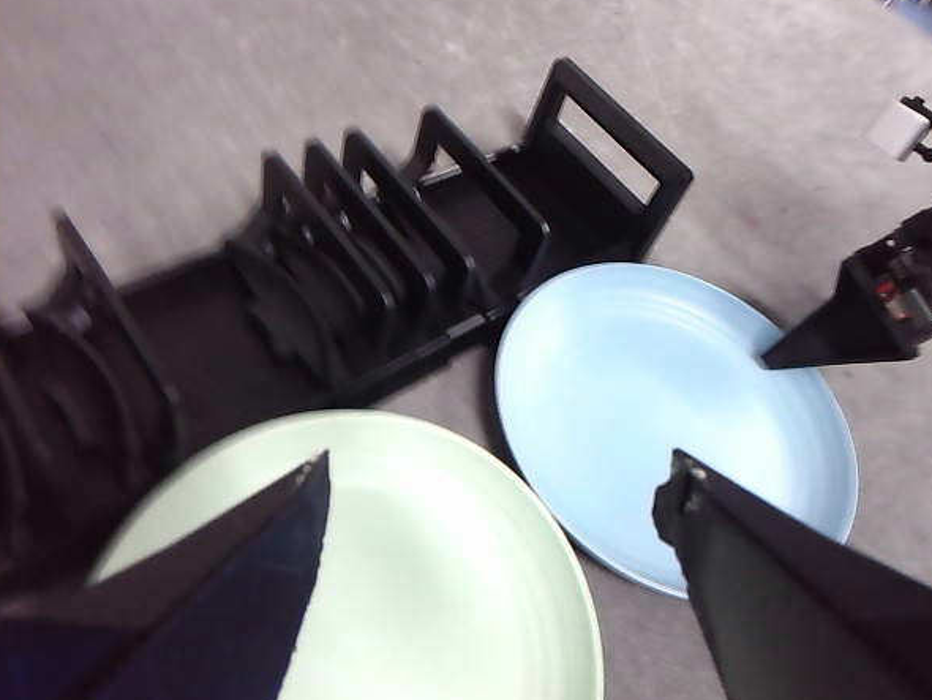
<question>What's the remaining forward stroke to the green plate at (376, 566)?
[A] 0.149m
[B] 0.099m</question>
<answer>A</answer>
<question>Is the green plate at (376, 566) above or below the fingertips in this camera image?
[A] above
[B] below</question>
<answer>B</answer>
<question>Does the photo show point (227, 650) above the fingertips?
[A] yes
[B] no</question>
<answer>B</answer>
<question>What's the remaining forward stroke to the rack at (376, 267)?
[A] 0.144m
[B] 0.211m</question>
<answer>B</answer>
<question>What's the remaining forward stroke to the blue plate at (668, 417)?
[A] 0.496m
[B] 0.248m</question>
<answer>B</answer>
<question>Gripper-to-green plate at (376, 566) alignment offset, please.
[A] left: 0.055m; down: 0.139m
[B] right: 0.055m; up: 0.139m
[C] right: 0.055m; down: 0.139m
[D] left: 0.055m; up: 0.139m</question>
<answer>A</answer>
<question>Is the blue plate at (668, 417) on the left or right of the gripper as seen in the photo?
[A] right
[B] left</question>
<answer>A</answer>
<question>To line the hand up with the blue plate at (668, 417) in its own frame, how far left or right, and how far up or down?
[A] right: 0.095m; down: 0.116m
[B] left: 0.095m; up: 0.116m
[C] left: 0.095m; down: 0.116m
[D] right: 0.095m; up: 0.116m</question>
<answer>A</answer>
